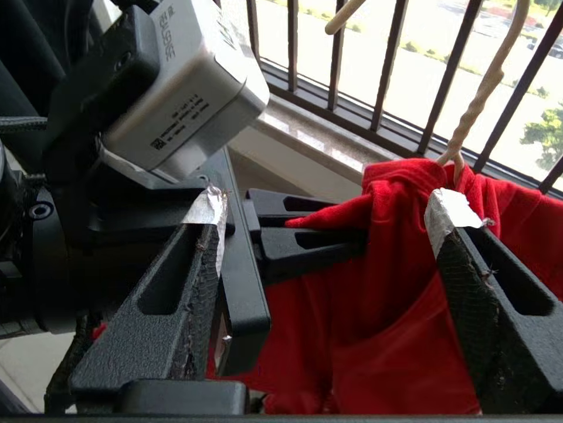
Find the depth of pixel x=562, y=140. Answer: The depth is 0.706 m.
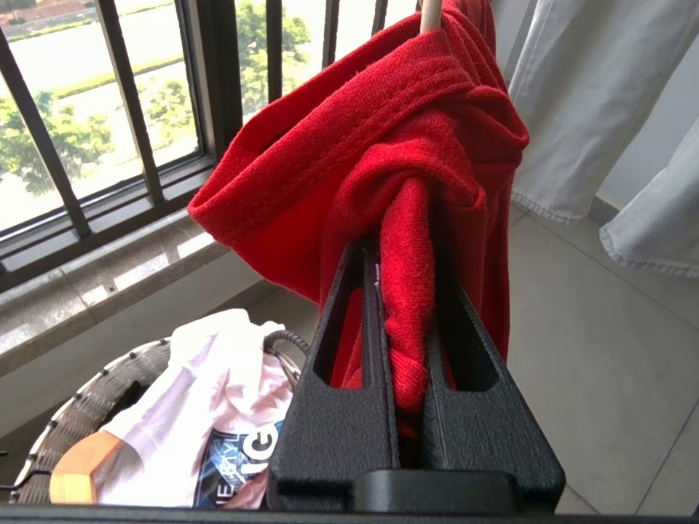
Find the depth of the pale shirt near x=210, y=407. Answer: The depth is 0.601 m.
